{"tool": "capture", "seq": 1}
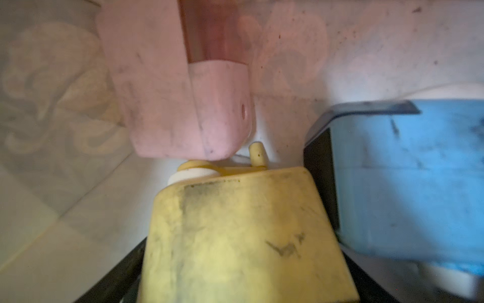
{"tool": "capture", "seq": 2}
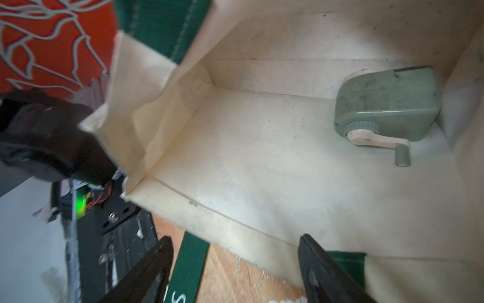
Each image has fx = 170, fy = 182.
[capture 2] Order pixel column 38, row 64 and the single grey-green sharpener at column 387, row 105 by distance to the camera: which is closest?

the single grey-green sharpener at column 387, row 105

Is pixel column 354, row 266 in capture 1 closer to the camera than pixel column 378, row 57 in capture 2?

yep

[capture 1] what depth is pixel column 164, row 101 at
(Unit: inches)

roughly 3.4 inches

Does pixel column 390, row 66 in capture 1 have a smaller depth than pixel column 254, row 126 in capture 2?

yep

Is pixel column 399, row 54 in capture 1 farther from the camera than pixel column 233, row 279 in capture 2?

nope

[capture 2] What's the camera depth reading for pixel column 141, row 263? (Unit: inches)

roughly 2.9 inches

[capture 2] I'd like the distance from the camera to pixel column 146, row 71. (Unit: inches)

roughly 4.0 inches

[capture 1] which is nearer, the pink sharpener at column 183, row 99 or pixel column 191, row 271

pixel column 191, row 271

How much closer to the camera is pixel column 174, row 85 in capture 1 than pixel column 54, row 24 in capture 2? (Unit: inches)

12.1 inches

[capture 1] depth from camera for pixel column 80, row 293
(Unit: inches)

roughly 3.8 inches

